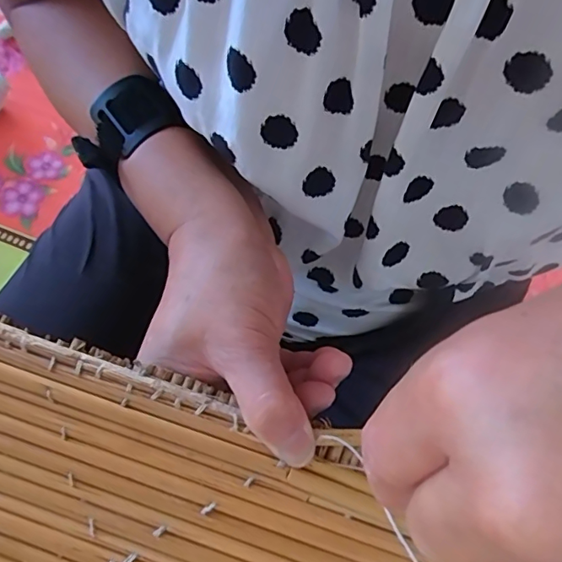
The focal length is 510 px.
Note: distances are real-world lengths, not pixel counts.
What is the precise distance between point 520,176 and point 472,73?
0.204 ft

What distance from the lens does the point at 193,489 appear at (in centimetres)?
19.3

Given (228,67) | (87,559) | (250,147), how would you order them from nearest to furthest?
(87,559), (228,67), (250,147)

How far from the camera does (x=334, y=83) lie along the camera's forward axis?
207 millimetres

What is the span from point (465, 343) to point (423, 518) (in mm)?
44

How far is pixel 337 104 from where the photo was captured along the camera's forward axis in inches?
8.36

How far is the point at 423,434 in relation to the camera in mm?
110

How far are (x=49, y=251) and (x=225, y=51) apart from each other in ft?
0.61

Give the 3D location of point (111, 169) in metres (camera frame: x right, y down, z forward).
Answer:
(-0.088, -0.058, 0.264)

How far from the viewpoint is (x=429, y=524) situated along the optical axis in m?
0.11

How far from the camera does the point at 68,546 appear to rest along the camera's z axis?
185 millimetres

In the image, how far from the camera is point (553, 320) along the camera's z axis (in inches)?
3.87

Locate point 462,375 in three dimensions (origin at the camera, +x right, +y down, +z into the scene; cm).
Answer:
(3.5, 1.8, 9.8)

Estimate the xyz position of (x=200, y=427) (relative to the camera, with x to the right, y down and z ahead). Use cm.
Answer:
(-3.2, 5.8, 19.9)

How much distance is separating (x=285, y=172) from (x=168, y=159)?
0.06 m

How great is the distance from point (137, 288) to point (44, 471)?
0.462 feet

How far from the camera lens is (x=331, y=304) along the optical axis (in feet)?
1.13

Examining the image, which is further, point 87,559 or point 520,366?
point 87,559

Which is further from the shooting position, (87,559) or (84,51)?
(84,51)

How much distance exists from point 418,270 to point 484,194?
0.197 ft

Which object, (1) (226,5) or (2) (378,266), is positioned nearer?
(1) (226,5)

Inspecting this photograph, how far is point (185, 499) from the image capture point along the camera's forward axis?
0.631 ft

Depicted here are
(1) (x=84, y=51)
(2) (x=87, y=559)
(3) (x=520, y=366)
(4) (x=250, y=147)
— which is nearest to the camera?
(3) (x=520, y=366)
